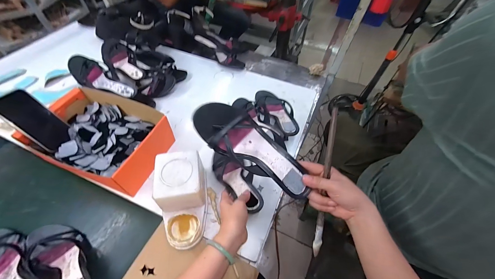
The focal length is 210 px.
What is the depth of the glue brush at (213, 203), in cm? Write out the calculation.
Edges: (208, 187), (220, 223)
Real span across the view ≈ 9.3 cm
Apparent span = √((220 - 208)² + (223 - 187)²) = 38 px
Distance from the camera = focal length · real span / apparent span = 210 · 9.3 / 38 = 51.4 cm
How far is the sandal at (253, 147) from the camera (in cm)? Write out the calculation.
Edges: (193, 117), (309, 188)
Real span across the view ≈ 24.8 cm
Apparent span = √((309 - 193)² + (188 - 117)²) = 136 px
Distance from the camera = focal length · real span / apparent span = 210 · 24.8 / 136 = 38.3 cm
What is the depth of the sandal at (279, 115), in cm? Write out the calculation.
Edges: (255, 97), (299, 130)
Real span across the view ≈ 17.6 cm
Apparent span = √((299 - 255)² + (130 - 97)²) = 55 px
Distance from the camera = focal length · real span / apparent span = 210 · 17.6 / 55 = 67.2 cm
